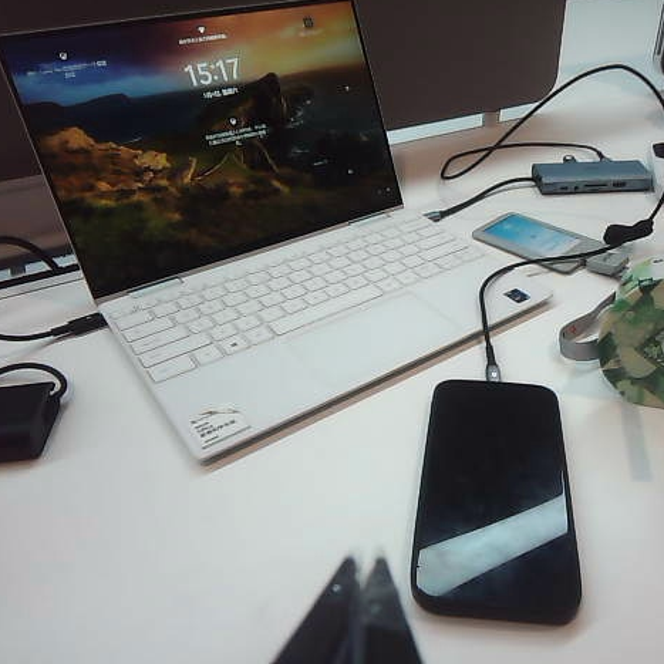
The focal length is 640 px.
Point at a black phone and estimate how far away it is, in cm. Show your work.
Pixel: (496, 496)
Endpoints: (419, 496), (570, 506)
Size in pixels = √((570 - 419)² + (506 - 496)²) = 151 px
Real size ≈ 8.0 cm
Depth = focal length · real size / size in pixels = 640 · 8.0 / 151 = 33.9 cm
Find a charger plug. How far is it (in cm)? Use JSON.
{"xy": [492, 370], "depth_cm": 44.3}
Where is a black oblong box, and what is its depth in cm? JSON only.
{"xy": [4, 420], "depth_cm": 38.0}
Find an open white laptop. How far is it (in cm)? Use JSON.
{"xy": [268, 280], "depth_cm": 53.4}
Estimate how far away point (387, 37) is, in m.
0.73
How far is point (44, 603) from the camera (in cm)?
30.7
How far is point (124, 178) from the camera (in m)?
0.51
